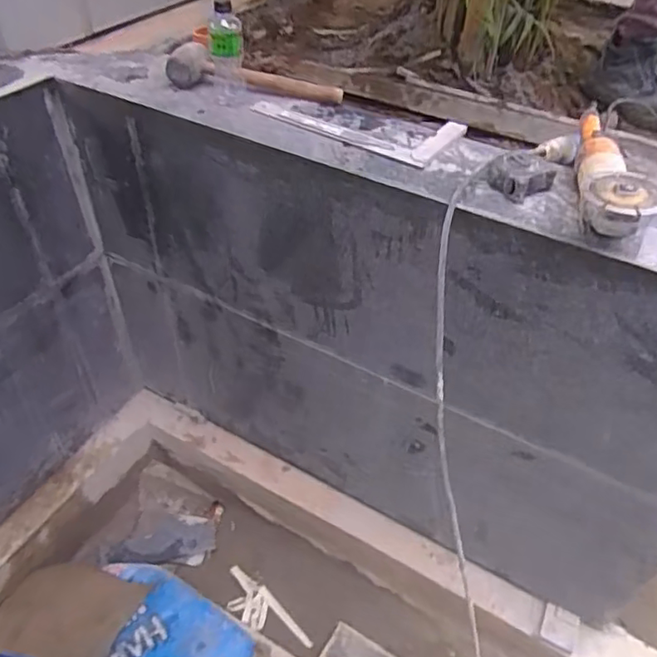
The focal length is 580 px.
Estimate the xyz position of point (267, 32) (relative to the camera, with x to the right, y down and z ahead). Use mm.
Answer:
(-171, -837, 1652)

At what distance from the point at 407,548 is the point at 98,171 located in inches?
45.64

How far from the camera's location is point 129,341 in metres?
1.653

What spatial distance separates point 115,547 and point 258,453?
1.570 feet

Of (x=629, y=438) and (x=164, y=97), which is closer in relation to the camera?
(x=629, y=438)

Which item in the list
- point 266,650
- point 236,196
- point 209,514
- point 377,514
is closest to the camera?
point 236,196

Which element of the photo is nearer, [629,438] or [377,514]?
[629,438]

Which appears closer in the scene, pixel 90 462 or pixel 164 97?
pixel 164 97

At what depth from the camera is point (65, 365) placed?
149.8 cm

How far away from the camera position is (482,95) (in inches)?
49.56

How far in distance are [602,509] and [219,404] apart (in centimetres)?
99.5

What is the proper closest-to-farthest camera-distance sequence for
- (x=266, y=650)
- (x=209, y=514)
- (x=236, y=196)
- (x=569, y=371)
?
(x=569, y=371) < (x=236, y=196) < (x=266, y=650) < (x=209, y=514)

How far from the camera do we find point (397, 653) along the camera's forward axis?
4.840 ft

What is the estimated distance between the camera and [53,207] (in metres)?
1.283

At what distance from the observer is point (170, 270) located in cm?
135.0

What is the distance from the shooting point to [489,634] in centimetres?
147.3

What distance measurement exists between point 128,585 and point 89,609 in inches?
3.65

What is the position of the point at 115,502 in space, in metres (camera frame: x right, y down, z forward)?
(-0.593, 0.483, 1.628)

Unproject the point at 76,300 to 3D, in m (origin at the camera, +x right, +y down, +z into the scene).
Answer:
(-0.627, -0.070, 1.459)

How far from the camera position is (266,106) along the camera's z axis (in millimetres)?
1083

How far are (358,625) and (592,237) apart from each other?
3.877 ft

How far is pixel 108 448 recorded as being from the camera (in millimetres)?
1672

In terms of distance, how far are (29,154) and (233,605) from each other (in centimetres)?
120.3
